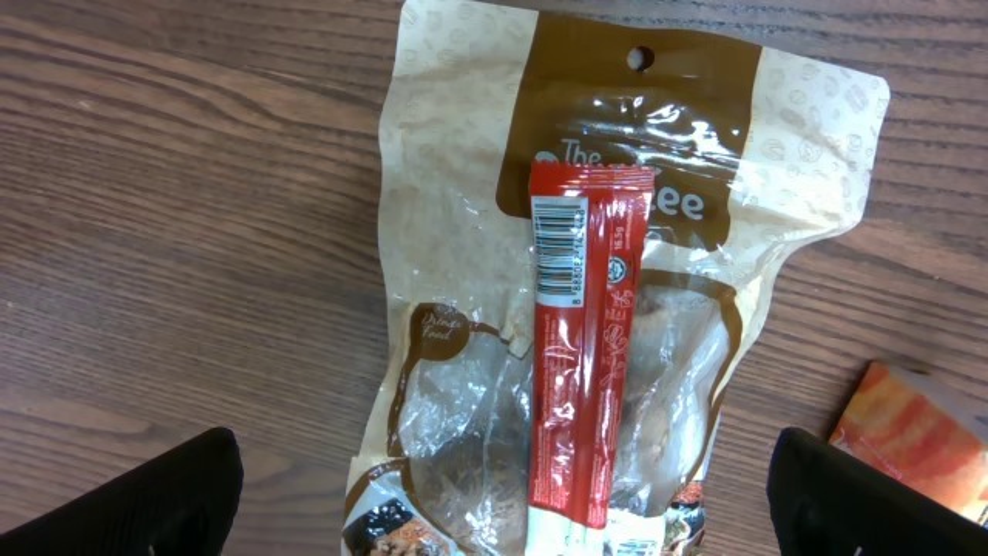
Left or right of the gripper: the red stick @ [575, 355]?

Right for the red stick @ [575, 355].

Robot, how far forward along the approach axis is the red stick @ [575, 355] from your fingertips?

About 5.8 centimetres.

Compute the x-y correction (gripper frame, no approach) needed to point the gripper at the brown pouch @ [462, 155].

Shift 1.0 centimetres to the left and 3.8 centimetres up.

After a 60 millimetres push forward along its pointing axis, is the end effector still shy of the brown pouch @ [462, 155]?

yes

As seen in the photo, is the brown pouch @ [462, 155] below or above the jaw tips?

The brown pouch @ [462, 155] appears above the jaw tips in the photo.

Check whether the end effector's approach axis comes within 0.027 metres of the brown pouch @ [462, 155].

no

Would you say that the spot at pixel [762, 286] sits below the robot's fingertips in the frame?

No.

